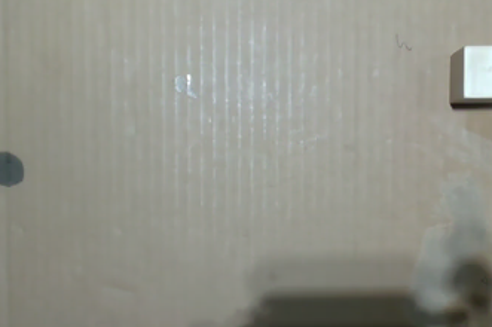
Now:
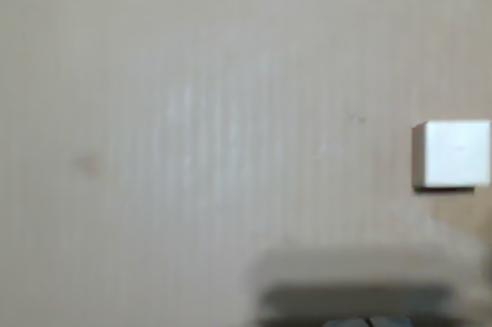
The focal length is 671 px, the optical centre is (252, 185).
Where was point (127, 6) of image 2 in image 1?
out of view
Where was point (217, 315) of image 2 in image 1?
[289, 208]
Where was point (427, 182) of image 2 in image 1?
[464, 96]
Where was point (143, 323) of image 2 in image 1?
[229, 213]
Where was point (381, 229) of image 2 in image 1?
[423, 139]
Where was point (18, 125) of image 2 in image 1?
[128, 53]
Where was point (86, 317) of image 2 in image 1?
[183, 208]
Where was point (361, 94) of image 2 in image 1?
[408, 27]
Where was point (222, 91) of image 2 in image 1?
[293, 25]
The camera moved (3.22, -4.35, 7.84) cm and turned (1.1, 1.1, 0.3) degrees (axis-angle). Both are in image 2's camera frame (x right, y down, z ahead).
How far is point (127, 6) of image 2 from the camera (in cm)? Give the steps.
In image 1: out of view, so can't triangulate
Depth by eye ≈ 34.3 cm
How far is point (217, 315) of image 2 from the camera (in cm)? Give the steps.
In image 1: (289, 208)
Lens distortion: small
With the camera's turn undone = (289, 208) rotated by (-1.1, -1.1, -0.3) degrees = (276, 221)
Parallax in y = 221 − 315 = -94 px
Pixels from centre = 221 − 185 = 36 px
Depth = (focal length × move down − pixels from centre × move ahead) / parallax = (671 × (-4.35) − 36 × 7.84) / (-94) = (-2918.85 − 282.24) / (-94) = -3201.09 / (-94) = 34.1 cm
